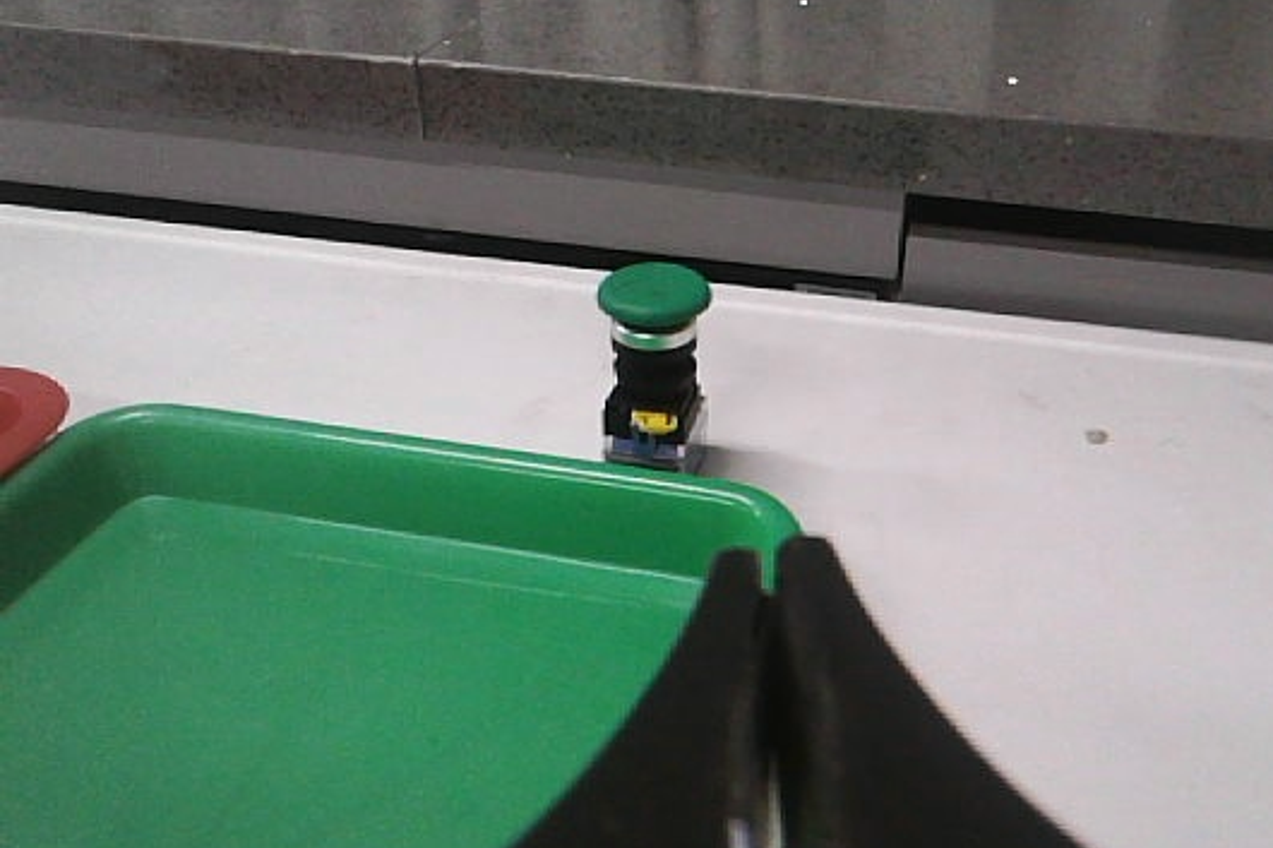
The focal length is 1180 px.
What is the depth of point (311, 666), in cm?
34.2
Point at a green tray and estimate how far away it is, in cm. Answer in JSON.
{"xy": [313, 661], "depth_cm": 34.4}
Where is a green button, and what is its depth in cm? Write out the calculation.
Position in the image: (649, 296)
Opposite edges: (599, 296), (709, 296)
Size in the image = 709 − 599 = 110 px
Real size ≈ 3.7 cm
Distance = focal length × real size / size in the image = 1180 × 3.7 / 110 = 39.7 cm
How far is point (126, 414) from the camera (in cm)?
40.5
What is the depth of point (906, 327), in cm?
53.2
